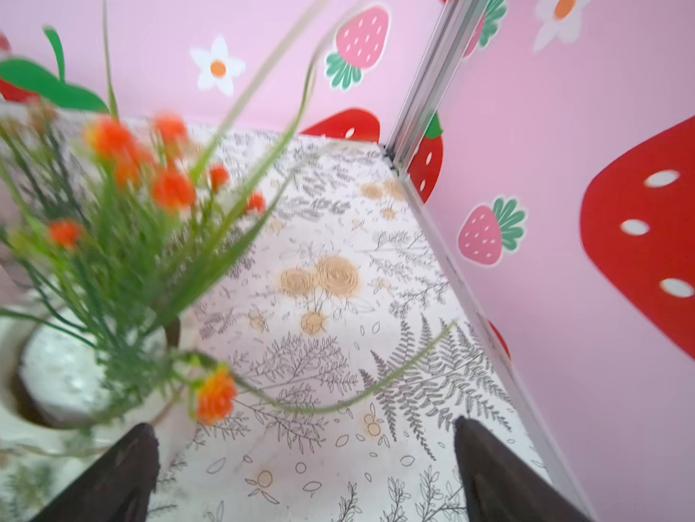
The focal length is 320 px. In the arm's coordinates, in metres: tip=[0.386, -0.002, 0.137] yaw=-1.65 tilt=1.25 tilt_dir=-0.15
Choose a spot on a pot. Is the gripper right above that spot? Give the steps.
Pot: at (0, 398)
Spot straight below the gripper: (260, 519)
Gap right in the picture: about -0.114 m
Gap up in the picture: about 0.021 m
Picture right, in the arm's axes = (cos(yaw), sin(yaw)) = (cos(-1.65), sin(-1.65)) = (-0.079, -0.997)
Picture up, in the arm's axes = (-sin(yaw), cos(yaw)) = (0.997, -0.079)
Move = gap right * picture right + gap up * picture up = -0.114 * (-0.079, -0.997) + 0.021 * (0.997, -0.079) = (0.030, 0.112) m
Goal = tip + move = (0.386, -0.002) + (0.030, 0.112) = (0.416, 0.110) m
Distance to move = sqrt(0.030^2 + 0.112^2) = 0.116 m
Lined up (within 0.02 m)? 0.116 >= 0.02, so no
